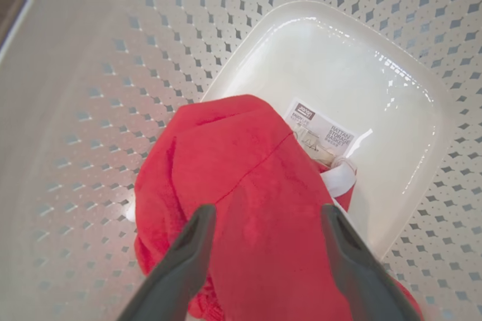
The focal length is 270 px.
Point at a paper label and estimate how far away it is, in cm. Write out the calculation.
Location: (325, 140)
Opposite edges: (286, 114), (344, 153)
Size in the image = √((344 − 286)² + (153 − 114)²) = 70 px
Physical size ≈ 5.8 cm
Depth = focal length × physical size / size in the image = 270 × 5.8 / 70 = 22.4 cm
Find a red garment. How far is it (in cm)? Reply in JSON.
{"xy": [229, 161], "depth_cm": 17.0}
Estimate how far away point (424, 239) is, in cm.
18.0
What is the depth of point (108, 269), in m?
0.167
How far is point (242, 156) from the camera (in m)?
0.171
